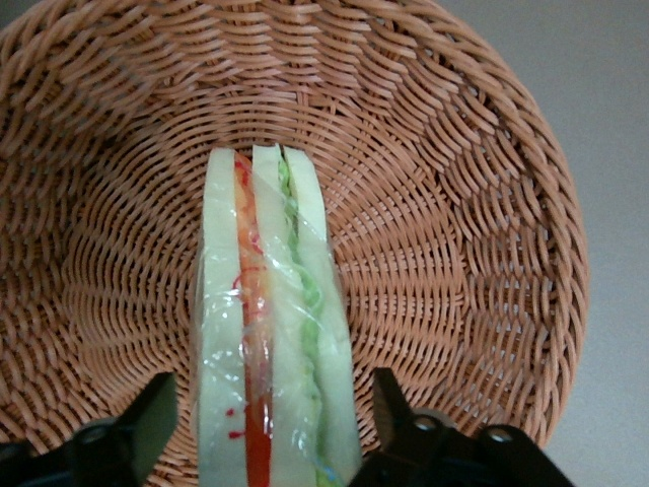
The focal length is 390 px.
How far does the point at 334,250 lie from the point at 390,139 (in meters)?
0.063

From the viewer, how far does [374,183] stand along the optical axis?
0.652 ft

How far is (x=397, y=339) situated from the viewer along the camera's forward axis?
0.209 metres

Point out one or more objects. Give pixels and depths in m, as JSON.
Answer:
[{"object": "basket", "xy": [456, 223], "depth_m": 0.203}, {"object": "sandwich", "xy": [272, 335], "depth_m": 0.122}]

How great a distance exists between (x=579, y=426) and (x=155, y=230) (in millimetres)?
264

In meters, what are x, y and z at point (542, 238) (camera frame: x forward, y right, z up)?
(0.170, 0.093, 0.004)

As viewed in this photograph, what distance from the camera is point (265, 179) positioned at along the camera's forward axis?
6.16 inches

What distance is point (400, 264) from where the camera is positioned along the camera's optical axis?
20.3 centimetres

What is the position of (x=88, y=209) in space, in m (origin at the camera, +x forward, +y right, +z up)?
(0.199, -0.122, 0.020)

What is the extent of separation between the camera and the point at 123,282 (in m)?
0.200

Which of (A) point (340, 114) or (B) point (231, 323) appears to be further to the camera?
(A) point (340, 114)

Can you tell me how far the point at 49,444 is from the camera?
195mm

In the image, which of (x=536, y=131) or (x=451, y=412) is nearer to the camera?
(x=536, y=131)

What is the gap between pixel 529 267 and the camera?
0.178 m

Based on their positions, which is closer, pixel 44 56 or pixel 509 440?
pixel 509 440

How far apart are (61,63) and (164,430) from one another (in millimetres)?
151

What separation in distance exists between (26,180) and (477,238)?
0.708 ft

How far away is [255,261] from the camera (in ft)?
0.438
